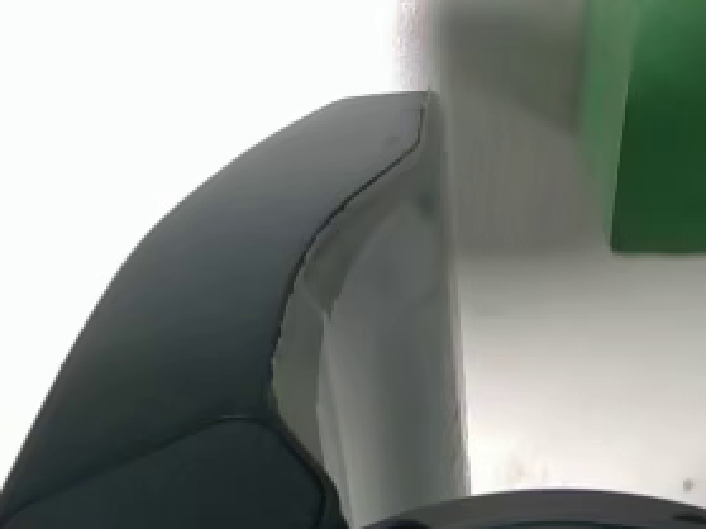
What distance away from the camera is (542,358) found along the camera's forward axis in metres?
0.198

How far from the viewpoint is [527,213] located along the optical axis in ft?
0.593

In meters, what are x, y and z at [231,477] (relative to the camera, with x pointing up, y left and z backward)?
(-0.015, 0.008, -0.072)

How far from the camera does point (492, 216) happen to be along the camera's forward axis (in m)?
0.182

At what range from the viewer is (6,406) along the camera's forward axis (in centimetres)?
21.4

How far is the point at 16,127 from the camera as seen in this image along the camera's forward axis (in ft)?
0.587

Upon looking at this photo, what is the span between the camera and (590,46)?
15.3 centimetres

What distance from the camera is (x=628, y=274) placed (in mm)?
186

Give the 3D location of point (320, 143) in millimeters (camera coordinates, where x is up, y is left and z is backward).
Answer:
(13, 3, -107)

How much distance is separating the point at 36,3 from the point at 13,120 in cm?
2.3

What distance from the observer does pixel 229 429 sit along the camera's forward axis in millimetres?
76

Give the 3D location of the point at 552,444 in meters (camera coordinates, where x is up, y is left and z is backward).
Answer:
(-0.038, -0.043, -0.210)

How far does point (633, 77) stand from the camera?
125mm

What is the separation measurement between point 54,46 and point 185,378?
0.352 feet
